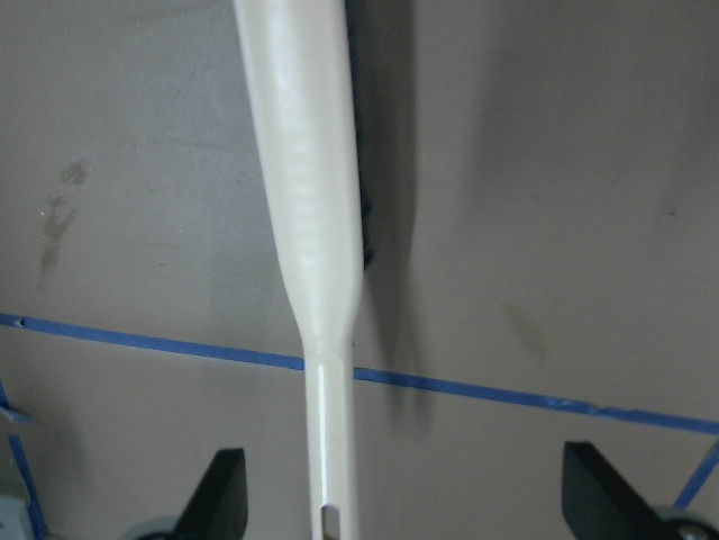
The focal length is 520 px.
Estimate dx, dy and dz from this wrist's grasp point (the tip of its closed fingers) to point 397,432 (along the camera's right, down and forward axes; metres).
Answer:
(0.014, 0.061, 0.221)

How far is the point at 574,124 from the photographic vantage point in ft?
0.873

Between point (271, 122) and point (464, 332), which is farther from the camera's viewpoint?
point (464, 332)

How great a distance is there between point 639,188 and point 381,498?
29.6 centimetres

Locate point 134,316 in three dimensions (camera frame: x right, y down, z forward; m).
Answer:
(-0.155, 0.032, 0.356)

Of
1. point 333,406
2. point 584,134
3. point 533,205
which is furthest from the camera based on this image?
point 533,205

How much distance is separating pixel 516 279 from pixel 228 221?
6.88 inches

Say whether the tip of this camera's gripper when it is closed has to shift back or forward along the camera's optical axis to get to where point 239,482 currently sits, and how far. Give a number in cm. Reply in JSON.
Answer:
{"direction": "back", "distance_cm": 2.2}

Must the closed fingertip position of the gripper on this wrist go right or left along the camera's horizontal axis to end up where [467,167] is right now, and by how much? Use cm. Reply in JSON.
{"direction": "right", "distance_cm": 4.6}

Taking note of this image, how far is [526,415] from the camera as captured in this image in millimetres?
361

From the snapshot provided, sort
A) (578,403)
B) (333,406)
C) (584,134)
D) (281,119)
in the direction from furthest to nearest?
(578,403) → (584,134) → (333,406) → (281,119)

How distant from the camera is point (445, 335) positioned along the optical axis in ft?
1.103

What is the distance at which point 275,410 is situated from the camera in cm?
38.2

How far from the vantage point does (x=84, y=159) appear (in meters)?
0.304

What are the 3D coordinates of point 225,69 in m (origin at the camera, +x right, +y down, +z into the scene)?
(-0.070, -0.103, 0.269)

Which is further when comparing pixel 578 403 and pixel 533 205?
pixel 578 403

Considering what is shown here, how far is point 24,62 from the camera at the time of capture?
28.1cm

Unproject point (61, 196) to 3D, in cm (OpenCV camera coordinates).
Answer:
(-18.3, -4.5, 31.8)

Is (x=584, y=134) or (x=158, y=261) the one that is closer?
(x=584, y=134)

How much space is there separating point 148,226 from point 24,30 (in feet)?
0.393

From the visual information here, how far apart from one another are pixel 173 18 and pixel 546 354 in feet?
0.945

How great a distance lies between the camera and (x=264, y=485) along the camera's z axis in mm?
424

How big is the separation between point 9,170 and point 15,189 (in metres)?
0.012

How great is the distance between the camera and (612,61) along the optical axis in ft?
0.821

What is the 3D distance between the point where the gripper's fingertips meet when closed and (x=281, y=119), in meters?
0.125

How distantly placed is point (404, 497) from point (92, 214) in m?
0.307

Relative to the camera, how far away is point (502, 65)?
256mm
